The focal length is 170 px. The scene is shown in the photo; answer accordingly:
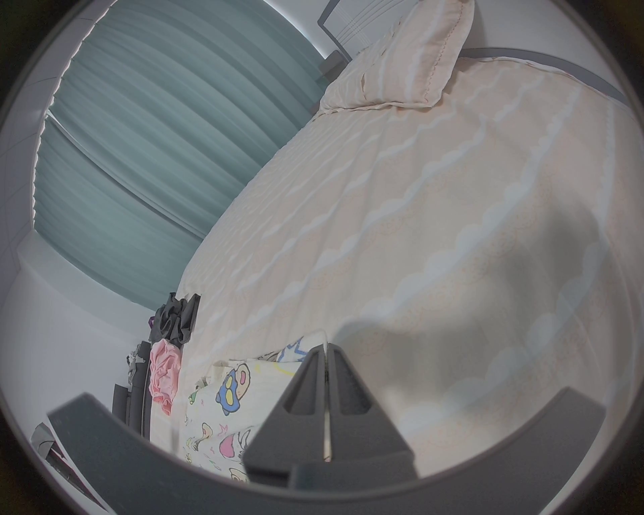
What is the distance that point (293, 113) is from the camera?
1.054m

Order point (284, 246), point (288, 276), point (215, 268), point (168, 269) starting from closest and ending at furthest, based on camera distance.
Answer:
point (288, 276) < point (284, 246) < point (215, 268) < point (168, 269)

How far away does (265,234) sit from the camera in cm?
32.5

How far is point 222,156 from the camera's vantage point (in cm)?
108.0

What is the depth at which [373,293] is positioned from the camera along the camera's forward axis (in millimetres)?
129

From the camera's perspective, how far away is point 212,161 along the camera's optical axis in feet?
3.529

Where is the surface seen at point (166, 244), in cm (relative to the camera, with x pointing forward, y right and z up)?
(133.7, -151.3, 12.9)

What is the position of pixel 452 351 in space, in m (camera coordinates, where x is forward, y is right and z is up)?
(0.078, 0.076, -0.054)

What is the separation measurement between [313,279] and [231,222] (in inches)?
25.68

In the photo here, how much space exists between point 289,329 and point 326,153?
1.142ft

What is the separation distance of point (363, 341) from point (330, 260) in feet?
0.285

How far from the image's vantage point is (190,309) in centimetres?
41.7

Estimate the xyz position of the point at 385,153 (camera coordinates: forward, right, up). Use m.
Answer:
(0.206, 0.086, 0.141)

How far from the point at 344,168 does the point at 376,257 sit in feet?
0.596

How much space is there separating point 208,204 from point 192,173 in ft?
0.939

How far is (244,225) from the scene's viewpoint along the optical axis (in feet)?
1.583

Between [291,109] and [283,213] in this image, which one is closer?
[283,213]

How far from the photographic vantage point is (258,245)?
0.323 metres

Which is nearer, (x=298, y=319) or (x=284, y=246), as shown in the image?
(x=298, y=319)

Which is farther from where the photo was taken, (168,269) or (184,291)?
(168,269)

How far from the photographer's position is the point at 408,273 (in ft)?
0.390

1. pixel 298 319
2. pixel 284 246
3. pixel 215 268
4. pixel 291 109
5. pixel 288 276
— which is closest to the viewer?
pixel 298 319

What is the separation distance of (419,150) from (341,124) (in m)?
0.333
